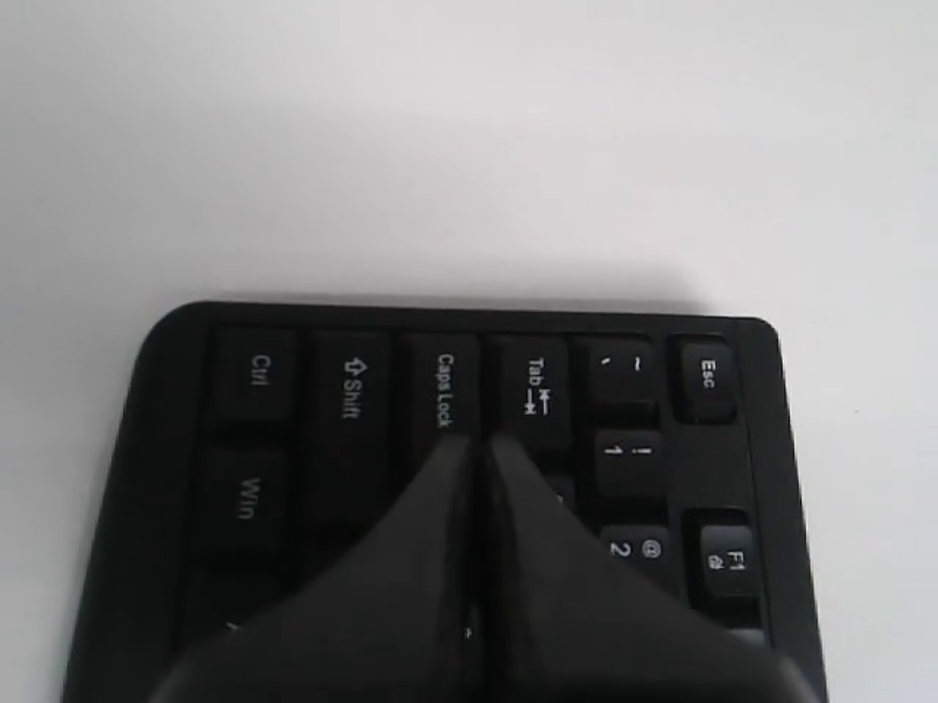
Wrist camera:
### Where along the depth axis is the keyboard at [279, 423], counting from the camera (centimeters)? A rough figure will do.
about 14 centimeters

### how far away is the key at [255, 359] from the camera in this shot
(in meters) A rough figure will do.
about 0.15 meters

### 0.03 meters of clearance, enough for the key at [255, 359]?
yep

